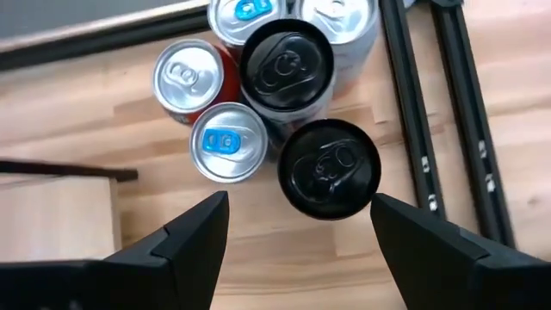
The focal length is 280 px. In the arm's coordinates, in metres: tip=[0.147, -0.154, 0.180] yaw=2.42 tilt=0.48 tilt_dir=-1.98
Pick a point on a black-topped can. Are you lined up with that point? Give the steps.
Black-topped can: at (330, 159)
Going straight down, the gripper lands at: (313, 197)
Gap right in the picture ≈ 0.010 m
Gap up in the picture ≈ 0.021 m
Picture right, in the arm's axes = (cos(yaw), sin(yaw)) = (cos(2.42), sin(2.42)) = (-0.751, 0.661)
Picture up, in the arm's axes = (-sin(yaw), cos(yaw)) = (-0.661, -0.751)
Move = gap right · picture right + gap up · picture up = 0.010 · (-0.751, 0.661) + 0.021 · (-0.661, -0.751) = (-0.021, -0.009) m
Target = tip + move = (0.147, -0.154) + (-0.021, -0.009) = (0.126, -0.163) m
Length of the move = √((-0.021)² + (-0.009)²) = 0.023 m
Lined up (within 0.02 m)? 0.023 ≥ 0.02, so no
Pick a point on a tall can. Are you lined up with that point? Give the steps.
Tall can: at (345, 18)
Going straight down, the gripper lands at: (313, 197)
Gap right in the picture ≈ 0.023 m
Gap up in the picture ≈ 0.121 m
Picture right, in the arm's axes = (cos(yaw), sin(yaw)) = (cos(2.42), sin(2.42)) = (-0.751, 0.661)
Picture up, in the arm's axes = (-sin(yaw), cos(yaw)) = (-0.661, -0.751)
Move = gap right · picture right + gap up · picture up = 0.023 · (-0.751, 0.661) + 0.121 · (-0.661, -0.751) = (-0.097, -0.076) m
Target = tip + move = (0.147, -0.154) + (-0.097, -0.076) = (0.050, -0.230) m
Length of the move = √((-0.097)² + (-0.076)²) = 0.123 m
Lined up (within 0.02 m)? 0.123 ≥ 0.02, so no
